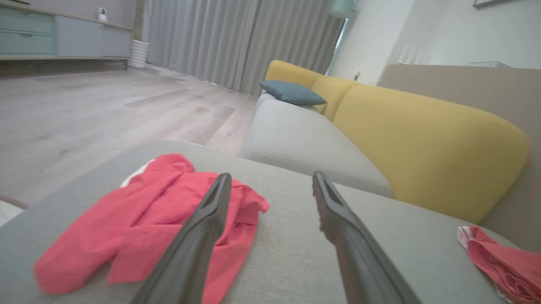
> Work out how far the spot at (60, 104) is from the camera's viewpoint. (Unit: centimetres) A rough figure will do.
122 cm
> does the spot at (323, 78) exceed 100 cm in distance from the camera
yep
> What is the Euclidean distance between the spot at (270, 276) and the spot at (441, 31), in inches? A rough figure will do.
85 in
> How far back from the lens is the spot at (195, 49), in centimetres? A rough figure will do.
338 cm
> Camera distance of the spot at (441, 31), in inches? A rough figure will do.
60 in
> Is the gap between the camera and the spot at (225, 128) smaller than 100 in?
yep
